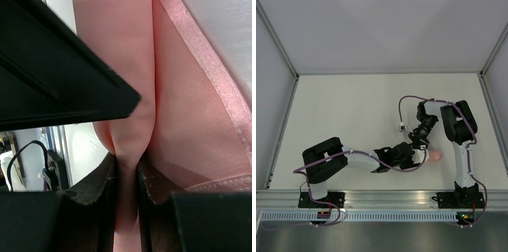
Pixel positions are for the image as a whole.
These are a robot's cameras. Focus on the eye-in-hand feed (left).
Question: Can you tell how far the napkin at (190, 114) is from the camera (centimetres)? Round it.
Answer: 11

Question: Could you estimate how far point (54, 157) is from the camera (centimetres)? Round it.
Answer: 31

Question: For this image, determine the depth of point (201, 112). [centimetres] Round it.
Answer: 10

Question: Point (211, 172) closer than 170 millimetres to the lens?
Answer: Yes

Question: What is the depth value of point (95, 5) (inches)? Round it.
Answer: 4

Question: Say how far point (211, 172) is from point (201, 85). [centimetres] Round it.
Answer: 4

